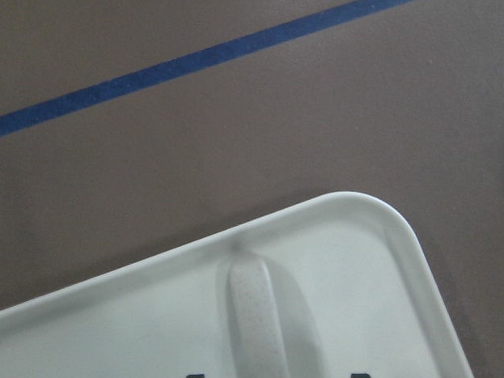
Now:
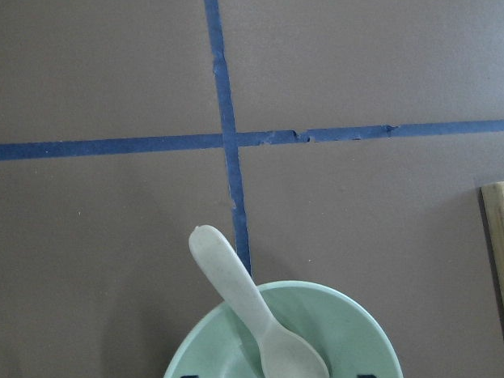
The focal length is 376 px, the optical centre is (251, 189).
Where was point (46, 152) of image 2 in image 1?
[370, 6]
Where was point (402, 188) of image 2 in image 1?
out of view
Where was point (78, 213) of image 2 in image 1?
[427, 61]
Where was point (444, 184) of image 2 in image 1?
out of view
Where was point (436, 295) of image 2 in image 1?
out of view
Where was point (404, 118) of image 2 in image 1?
out of view
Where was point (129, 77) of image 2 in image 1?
out of view
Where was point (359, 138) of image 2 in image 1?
out of view
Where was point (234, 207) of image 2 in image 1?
out of view
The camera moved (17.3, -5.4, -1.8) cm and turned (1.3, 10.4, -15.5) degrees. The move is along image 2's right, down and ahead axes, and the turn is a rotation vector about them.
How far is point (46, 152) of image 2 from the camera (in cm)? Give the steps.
In image 1: (370, 6)
Lens distortion: small
Without the rotation = (370, 6) rotated by (-1.3, -10.4, 15.5) degrees = (338, 52)
Disparity in x = 338 - 46 = 292 px
Pixels from centre = 338 - 251 = 87 px
Depth = (focal length · move right - pixels from centre · move ahead) / disparity = (376 · 17.3 - 87 · (-1.8)) / 292 = (6504.8 - (-156.6)) / 292 = 6661.4 / 292 = 22.8 cm
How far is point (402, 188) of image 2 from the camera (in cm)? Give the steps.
In image 1: out of view, so can't triangulate
Depth ≈ 28.9 cm
